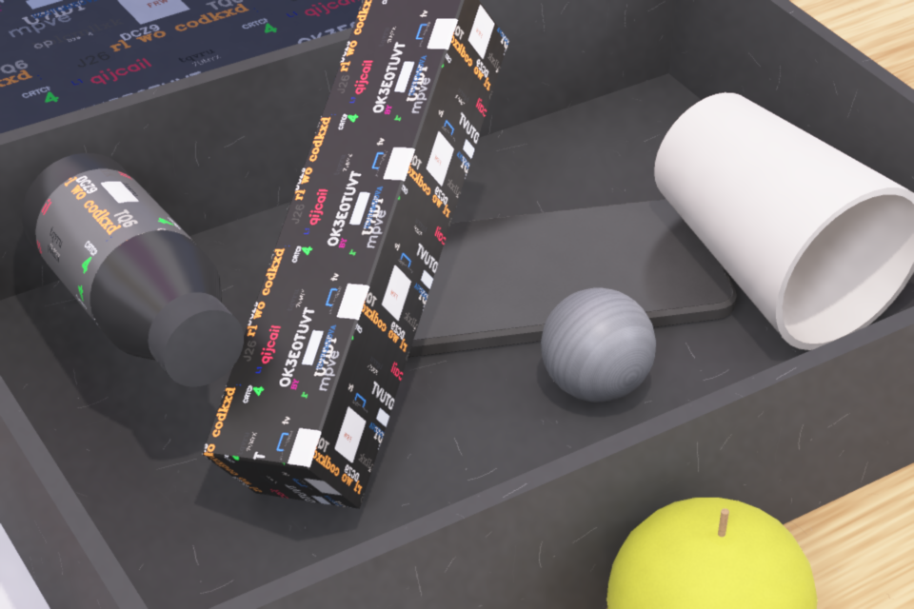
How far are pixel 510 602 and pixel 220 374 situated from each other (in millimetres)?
132

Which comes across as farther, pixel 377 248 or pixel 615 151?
pixel 615 151

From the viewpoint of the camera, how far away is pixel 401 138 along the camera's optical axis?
679 millimetres

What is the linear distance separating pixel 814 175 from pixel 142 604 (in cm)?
31.1

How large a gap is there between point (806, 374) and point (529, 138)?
25.6cm

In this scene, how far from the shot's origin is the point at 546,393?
2.381 ft

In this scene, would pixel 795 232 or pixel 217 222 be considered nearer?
pixel 795 232

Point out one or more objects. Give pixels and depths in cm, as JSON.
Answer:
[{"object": "bottle", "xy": [132, 267], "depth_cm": 66.3}, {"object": "ball", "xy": [598, 344], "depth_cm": 69.4}]

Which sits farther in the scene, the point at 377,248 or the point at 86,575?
the point at 377,248

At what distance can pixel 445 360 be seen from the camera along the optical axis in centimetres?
73.9

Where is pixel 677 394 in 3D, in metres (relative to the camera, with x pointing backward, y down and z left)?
(-0.727, 0.034, -0.084)

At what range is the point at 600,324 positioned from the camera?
695 millimetres

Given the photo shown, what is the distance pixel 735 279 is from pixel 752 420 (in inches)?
4.89

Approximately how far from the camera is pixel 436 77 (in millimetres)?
685

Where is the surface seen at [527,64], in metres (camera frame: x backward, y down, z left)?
(-0.844, -0.106, -0.031)

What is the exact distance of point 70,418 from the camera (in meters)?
0.71

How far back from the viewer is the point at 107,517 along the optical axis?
67.3cm

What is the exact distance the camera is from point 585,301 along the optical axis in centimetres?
70.3
